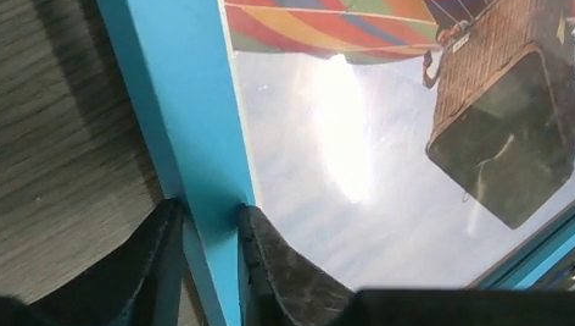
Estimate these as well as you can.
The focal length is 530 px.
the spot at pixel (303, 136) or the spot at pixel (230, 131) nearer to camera spot at pixel (230, 131)
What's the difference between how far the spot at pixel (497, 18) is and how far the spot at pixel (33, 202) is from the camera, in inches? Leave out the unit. 3.9
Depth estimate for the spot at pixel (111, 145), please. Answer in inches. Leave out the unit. 5.6
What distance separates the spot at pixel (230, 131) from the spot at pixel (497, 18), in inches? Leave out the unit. 5.8
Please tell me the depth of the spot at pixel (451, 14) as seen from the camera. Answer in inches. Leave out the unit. 8.3
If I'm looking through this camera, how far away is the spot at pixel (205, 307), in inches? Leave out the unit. 7.4
